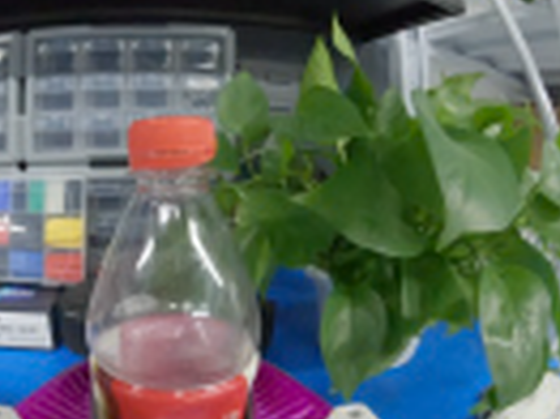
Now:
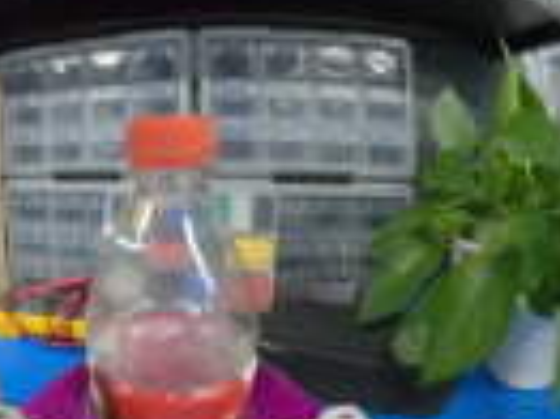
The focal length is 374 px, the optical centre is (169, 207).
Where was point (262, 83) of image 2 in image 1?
[82, 77]
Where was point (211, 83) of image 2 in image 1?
[36, 80]
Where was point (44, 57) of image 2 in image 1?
out of view
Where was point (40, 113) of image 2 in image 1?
out of view
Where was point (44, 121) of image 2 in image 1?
out of view
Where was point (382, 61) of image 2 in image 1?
[201, 50]
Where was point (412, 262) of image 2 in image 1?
hidden
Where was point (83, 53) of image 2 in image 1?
out of view
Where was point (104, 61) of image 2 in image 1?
out of view
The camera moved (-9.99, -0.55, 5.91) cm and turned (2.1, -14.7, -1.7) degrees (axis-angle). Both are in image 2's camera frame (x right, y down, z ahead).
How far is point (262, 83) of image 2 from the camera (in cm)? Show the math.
Same point in image 1: (82, 77)
Lens distortion: too large to triangulate
Depth by eye ≈ 42.3 cm
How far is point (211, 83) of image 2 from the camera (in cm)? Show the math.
Same point in image 1: (36, 80)
Lens distortion: too large to triangulate
Depth by eye ≈ 43.4 cm
